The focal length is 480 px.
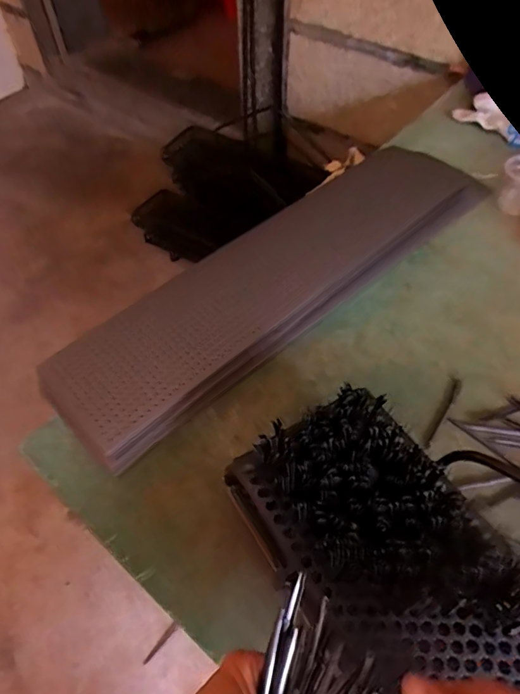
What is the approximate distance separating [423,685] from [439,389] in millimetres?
324

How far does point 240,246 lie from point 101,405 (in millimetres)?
264

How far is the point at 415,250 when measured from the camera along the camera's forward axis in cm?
65.5

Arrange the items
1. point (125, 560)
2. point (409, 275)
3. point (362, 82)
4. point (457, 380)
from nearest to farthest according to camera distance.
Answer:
point (125, 560) → point (457, 380) → point (409, 275) → point (362, 82)

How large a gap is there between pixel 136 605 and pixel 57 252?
120.0 cm

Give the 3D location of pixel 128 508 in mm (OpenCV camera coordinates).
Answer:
(-121, 149, 444)

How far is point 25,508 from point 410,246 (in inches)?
35.82

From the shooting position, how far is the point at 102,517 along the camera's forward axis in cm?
43.6

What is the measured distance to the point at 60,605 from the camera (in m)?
0.907

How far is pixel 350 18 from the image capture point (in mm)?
1150

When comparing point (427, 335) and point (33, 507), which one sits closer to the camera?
point (427, 335)

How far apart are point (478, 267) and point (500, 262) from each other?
0.110 feet

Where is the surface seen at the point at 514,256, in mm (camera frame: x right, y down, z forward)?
(345, -123, 650)

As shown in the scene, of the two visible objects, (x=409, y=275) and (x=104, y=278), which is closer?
(x=409, y=275)

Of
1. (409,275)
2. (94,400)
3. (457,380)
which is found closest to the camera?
(94,400)

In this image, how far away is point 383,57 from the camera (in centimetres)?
122.2

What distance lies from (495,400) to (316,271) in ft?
0.833

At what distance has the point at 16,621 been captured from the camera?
88.8 cm

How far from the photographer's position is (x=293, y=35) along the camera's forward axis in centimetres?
126.4

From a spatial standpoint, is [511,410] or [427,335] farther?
[427,335]

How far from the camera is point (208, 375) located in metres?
0.502

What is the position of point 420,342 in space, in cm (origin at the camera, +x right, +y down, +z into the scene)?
(19.1, -0.5, 57.1)

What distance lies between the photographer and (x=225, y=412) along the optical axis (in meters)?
0.511
